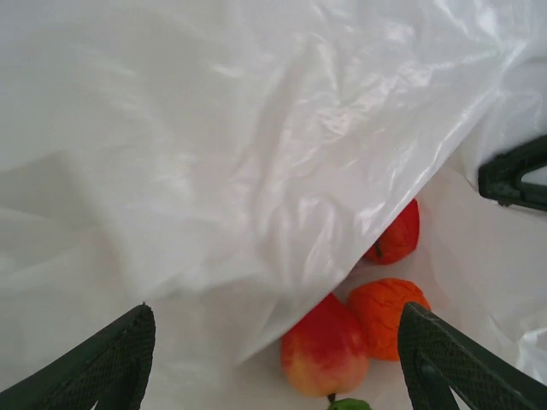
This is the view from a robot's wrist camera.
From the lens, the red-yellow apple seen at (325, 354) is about 200 mm away.
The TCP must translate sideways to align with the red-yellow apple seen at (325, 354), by 30 mm to the right.
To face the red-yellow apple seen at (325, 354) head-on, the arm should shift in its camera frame down.
